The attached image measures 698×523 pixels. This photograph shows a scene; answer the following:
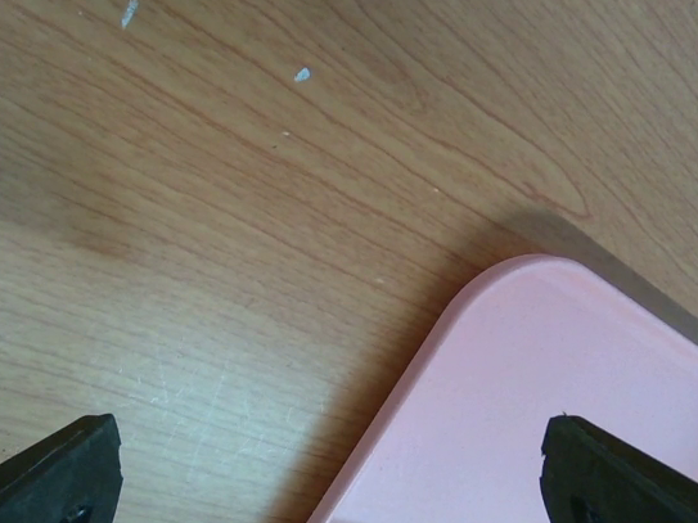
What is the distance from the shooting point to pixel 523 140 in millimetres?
153

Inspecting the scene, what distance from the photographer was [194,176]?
122 mm

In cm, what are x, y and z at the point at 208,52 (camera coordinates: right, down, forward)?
(-3.2, -4.8, 11.4)

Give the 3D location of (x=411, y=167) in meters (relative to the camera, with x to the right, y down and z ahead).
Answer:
(0.018, -0.026, 0.142)

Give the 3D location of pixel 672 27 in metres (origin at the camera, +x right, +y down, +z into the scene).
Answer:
(0.099, -0.072, 0.157)

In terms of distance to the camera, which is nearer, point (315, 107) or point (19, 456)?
point (19, 456)

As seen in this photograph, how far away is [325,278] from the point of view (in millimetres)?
145

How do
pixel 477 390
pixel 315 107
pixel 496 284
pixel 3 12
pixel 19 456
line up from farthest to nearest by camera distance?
1. pixel 477 390
2. pixel 496 284
3. pixel 315 107
4. pixel 3 12
5. pixel 19 456

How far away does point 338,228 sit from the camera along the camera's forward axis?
14.1cm

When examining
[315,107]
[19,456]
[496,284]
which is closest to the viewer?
[19,456]

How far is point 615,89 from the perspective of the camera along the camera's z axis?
0.158 metres

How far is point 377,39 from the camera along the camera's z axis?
0.414 ft

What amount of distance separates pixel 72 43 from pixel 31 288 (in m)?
0.057

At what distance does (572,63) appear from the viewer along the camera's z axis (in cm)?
14.9

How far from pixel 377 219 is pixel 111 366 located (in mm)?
83

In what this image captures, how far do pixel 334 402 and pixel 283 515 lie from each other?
0.156 feet

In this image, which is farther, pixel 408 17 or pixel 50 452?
pixel 408 17

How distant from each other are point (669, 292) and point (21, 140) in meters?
0.223

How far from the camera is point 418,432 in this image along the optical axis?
0.578 feet

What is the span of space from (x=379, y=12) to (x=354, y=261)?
0.066 m

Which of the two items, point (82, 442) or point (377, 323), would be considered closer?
point (82, 442)

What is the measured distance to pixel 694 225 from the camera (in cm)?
19.3

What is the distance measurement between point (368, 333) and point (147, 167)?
0.081m
